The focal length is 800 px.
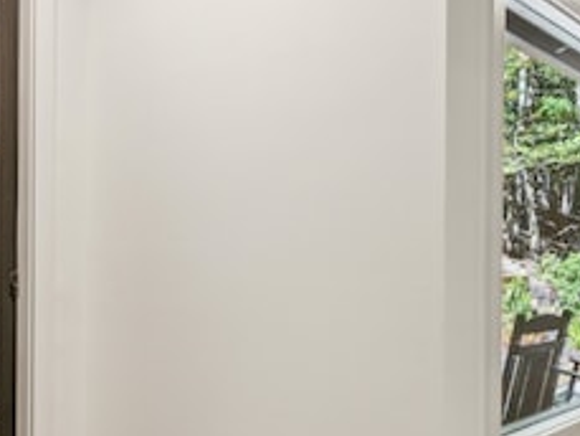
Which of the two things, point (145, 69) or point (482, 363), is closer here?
point (482, 363)

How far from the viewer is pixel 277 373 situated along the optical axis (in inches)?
78.7

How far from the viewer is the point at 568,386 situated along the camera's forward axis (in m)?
2.56

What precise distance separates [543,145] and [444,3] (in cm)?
90

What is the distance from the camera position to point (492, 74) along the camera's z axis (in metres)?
1.94

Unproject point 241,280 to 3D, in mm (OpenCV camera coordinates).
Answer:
(-127, 167, 2095)

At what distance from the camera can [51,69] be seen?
8.05 feet

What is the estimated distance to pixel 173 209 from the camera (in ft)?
7.48

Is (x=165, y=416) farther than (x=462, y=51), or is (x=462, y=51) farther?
(x=165, y=416)

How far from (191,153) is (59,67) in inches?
22.1

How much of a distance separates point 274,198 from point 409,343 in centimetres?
52

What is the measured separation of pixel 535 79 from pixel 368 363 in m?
1.09

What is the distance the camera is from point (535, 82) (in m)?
2.40

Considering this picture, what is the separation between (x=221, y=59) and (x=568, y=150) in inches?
48.3

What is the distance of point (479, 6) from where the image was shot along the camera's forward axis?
1.89m

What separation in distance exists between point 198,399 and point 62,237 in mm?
689

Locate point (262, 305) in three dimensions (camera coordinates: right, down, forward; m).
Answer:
(-0.07, 0.23, 2.04)

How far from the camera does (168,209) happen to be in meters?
2.29

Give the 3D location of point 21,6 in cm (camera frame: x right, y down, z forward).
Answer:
(-80, -63, 244)

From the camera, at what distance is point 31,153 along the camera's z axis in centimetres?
240

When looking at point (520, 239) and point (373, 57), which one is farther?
point (520, 239)
